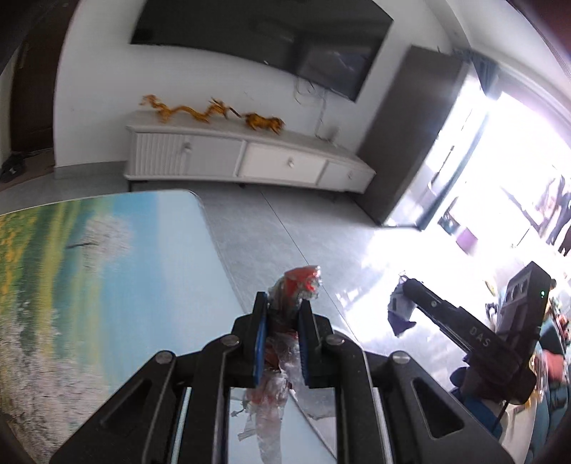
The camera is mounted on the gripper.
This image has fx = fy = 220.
From where the picture was taken, the white TV cabinet located at [247, 160] is about 117.7 cm away.
The Euclidean distance from the landscape-print table located at [107, 271] to the purple wrapper located at [398, 310] measures 35.6 cm.
The z-distance from the camera to the landscape-print table located at [107, 271] is 23.1 cm.
Seen from the camera, of the spot at [298, 217] and the purple wrapper located at [398, 310] the further one is the spot at [298, 217].
